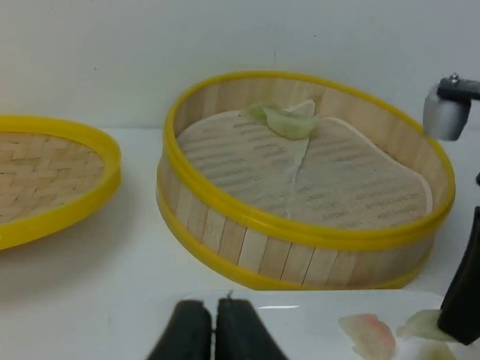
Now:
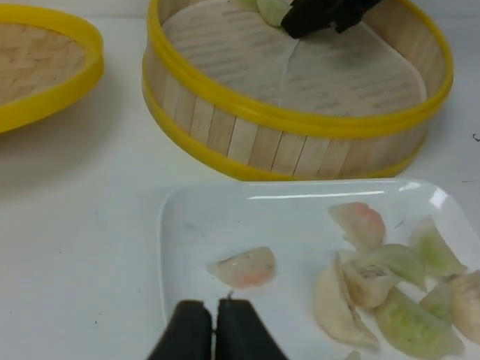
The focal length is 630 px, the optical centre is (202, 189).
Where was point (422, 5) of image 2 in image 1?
[424, 117]
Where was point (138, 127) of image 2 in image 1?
[152, 234]
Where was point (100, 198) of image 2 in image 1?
[114, 305]
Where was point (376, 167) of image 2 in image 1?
[383, 278]
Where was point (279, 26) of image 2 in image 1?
[287, 139]
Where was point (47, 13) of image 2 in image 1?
[69, 126]
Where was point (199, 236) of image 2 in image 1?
hidden
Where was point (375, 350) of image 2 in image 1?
out of view
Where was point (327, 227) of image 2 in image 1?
[336, 338]
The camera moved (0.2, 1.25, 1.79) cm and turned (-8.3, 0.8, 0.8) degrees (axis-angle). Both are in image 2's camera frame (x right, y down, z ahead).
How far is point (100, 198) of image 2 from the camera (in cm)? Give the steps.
In image 1: (114, 305)
Lens distortion: small
Without the rotation = (114, 305) rotated by (8.3, -0.8, -0.8) degrees = (107, 214)
Shift in y = 214 − 198 = 16 px
Pixels from centre = 214 − 189 = 25 px
Depth = (focal length × move down − pixels from centre × move ahead) / shift = (630 × 1.25 − 25 × 1.79) / 16 = (787.5 − 44.75) / 16 = 742.75 / 16 = 46.4 cm
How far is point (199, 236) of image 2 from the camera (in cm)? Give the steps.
In image 1: hidden, so can't triangulate
Estimated depth ≈ 44.2 cm
